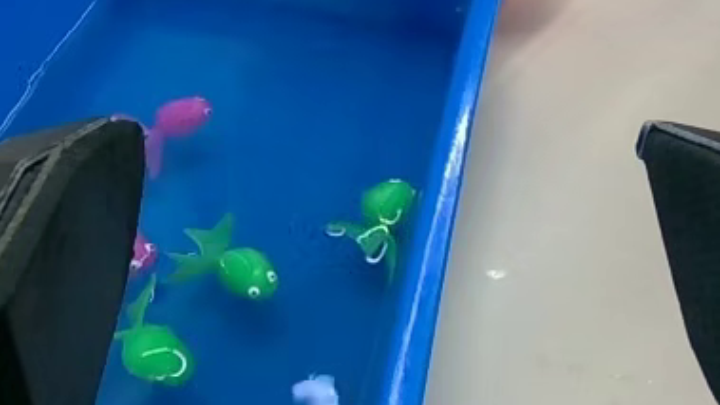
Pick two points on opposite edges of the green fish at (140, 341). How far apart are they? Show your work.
Actual size ≈ 1.5 cm
Edge pixels: (121, 350), (168, 329)
Size in pixels = √((168 - 121)² + (350 - 329)²) = 51 px
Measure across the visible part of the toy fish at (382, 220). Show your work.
Actual size ≈ 3.2 cm
Edge pixels: (360, 250), (410, 184)
Size in pixels = √((410 - 360)² + (250 - 184)²) = 83 px
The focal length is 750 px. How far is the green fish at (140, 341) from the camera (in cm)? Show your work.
Depth = focal length × actual size / size in pixels = 750 × 1.5 / 51 = 22.1 cm
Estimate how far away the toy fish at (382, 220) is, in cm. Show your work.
Depth = focal length × actual size / size in pixels = 750 × 3.2 / 83 = 28.9 cm
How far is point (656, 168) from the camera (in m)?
0.10
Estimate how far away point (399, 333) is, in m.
0.19
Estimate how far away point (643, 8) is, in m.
0.43
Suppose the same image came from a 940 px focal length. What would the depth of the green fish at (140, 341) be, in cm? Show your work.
Depth = focal length × actual size / size in pixels = 940 × 1.5 / 51 = 27.6 cm
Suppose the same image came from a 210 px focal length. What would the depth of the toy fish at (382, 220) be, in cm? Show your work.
Depth = focal length × actual size / size in pixels = 210 × 3.2 / 83 = 8.1 cm
